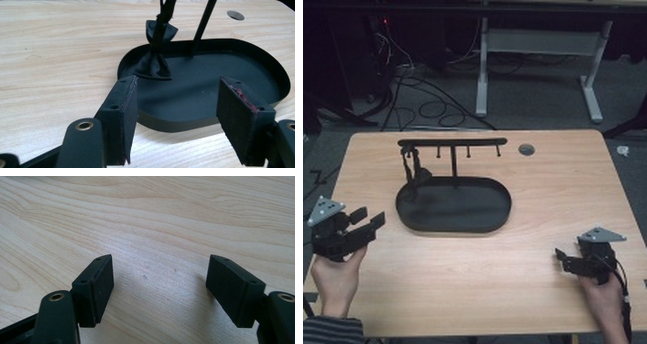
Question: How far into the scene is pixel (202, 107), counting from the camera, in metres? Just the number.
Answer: 0.299

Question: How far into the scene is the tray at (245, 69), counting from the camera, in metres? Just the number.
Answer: 0.371

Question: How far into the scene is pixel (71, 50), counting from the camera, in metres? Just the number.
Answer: 0.342

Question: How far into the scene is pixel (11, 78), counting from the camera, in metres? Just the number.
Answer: 0.287

